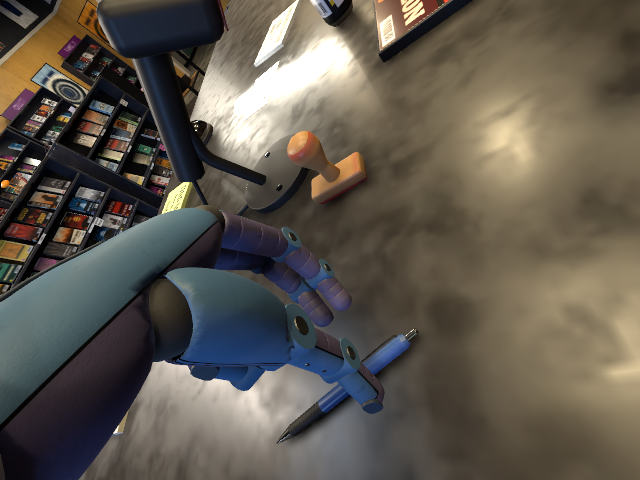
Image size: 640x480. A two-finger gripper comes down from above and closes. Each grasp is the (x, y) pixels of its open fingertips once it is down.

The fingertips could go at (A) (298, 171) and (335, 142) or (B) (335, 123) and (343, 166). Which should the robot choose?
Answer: A

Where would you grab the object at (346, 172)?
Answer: [[293, 177], [342, 139]]

